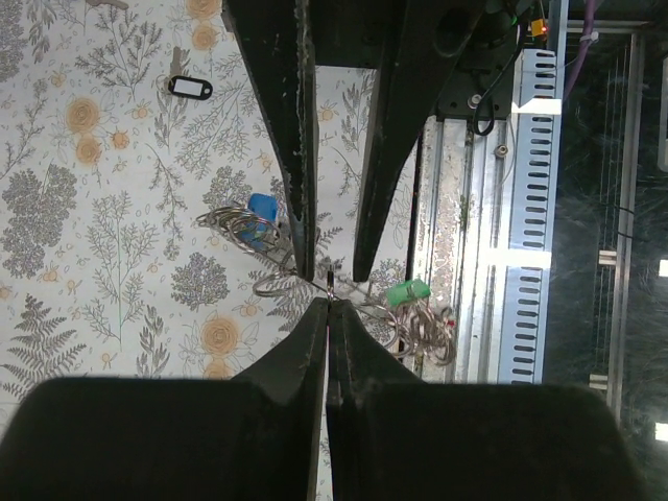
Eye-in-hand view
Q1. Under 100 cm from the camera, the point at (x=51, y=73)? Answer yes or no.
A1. yes

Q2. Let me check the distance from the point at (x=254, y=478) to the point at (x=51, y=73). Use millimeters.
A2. 569 mm

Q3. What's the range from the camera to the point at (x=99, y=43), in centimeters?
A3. 44.8 cm

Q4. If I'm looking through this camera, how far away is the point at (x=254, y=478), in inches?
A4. 1.4 in

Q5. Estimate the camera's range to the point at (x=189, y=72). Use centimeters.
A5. 43.5 cm

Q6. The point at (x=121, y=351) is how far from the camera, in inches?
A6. 16.7 in

